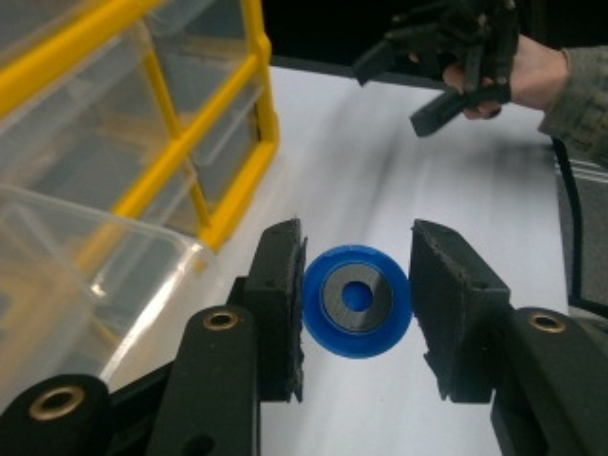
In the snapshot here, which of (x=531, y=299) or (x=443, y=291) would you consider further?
(x=531, y=299)

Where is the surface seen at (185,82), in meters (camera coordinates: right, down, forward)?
(-0.079, -0.097, 0.278)

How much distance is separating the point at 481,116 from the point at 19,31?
1.148 ft

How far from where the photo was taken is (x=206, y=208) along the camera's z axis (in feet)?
1.137

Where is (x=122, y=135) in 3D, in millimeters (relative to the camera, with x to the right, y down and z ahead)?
(-102, -52, 236)

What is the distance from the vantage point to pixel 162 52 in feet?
0.817

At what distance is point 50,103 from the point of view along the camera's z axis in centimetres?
18.1

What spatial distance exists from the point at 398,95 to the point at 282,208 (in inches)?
8.87

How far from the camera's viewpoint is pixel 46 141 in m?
0.192

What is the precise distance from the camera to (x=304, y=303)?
87 millimetres

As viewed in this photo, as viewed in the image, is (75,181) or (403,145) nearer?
(75,181)

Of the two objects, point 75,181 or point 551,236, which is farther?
point 551,236

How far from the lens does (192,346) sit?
0.064 metres

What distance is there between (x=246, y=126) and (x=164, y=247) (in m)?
0.270

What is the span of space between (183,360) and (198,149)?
0.262m

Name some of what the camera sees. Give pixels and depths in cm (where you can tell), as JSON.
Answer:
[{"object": "small blue disc", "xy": [356, 303], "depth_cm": 8.8}, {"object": "clear drawer", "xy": [33, 314]}]

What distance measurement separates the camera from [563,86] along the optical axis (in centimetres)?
33.3

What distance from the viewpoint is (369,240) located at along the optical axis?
37.6 cm
